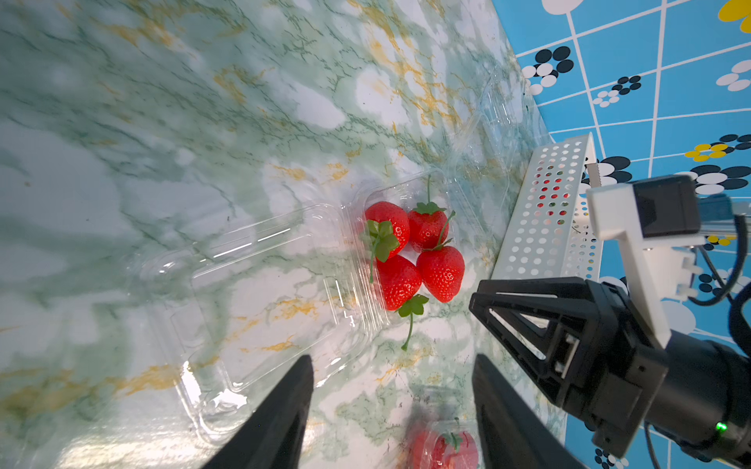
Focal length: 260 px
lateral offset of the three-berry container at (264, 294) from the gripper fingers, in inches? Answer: 3 inches to the left.
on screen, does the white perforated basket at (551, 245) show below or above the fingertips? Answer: Above.
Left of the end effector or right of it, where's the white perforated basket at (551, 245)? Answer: Right.
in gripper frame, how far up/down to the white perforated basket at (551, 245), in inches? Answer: 4 inches down.
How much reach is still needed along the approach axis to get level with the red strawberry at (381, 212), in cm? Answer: 11 centimetres.
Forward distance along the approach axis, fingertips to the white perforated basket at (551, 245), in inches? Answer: 9 inches.
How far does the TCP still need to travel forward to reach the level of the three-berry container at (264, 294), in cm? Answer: 6 centimetres.
